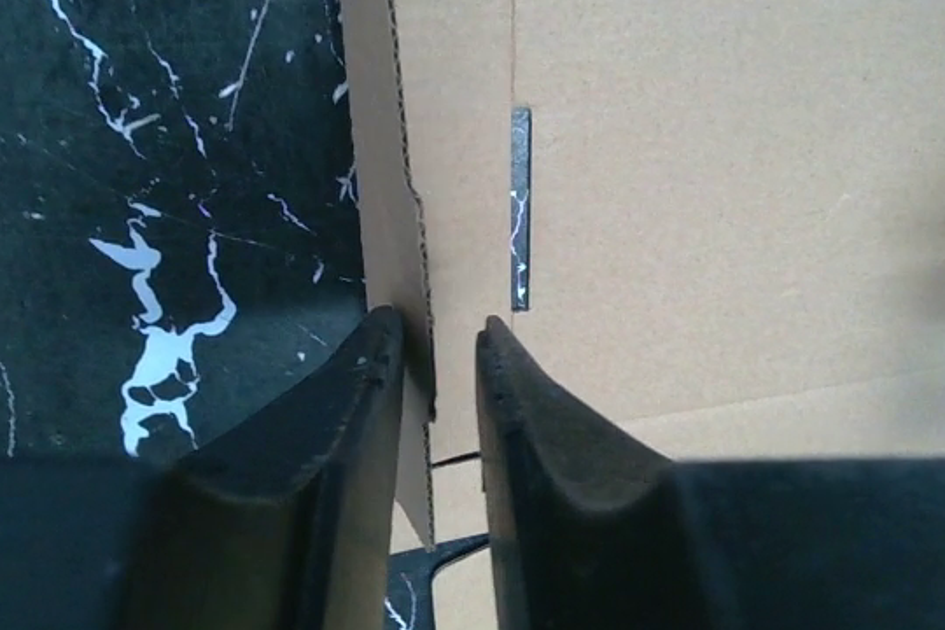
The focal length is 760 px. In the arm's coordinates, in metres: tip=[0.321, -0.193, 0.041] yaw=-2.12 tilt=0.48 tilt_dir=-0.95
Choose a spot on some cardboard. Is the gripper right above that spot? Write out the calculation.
Cardboard: at (835, 25)
Going straight down, the gripper lands at: (428, 305)
Offset right in the picture ≈ 0.091 m
Offset up in the picture ≈ 0.052 m
Picture right, in the arm's axes = (cos(yaw), sin(yaw)) = (cos(-2.12), sin(-2.12)) = (-0.522, -0.853)
Picture up, in the arm's axes = (-sin(yaw), cos(yaw)) = (0.853, -0.522)
Move = offset right × picture right + offset up × picture up = 0.091 × (-0.522, -0.853) + 0.052 × (0.853, -0.522) = (-0.003, -0.105) m
Target = tip + move = (0.321, -0.193) + (-0.003, -0.105) = (0.318, -0.298) m
Distance to move = √((-0.003)² + (-0.105)²) = 0.105 m
Lined up (within 0.02 m)? 0.105 ≥ 0.02, so no
